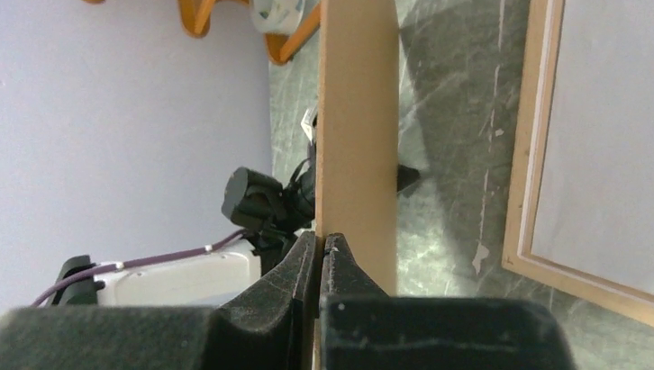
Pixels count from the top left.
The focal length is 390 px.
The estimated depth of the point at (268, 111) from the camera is 804 millimeters.
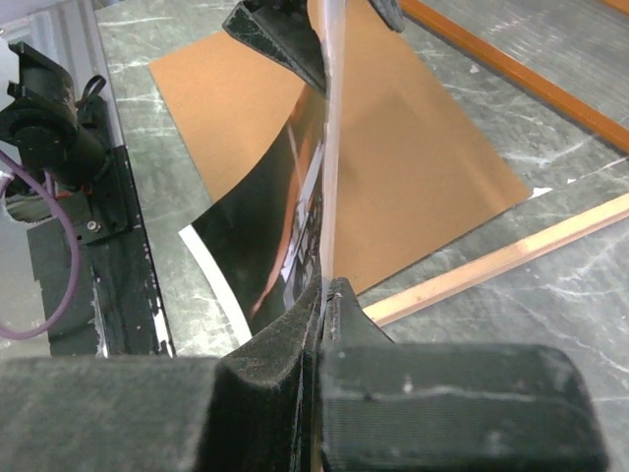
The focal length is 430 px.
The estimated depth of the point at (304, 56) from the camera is 267 millimeters.
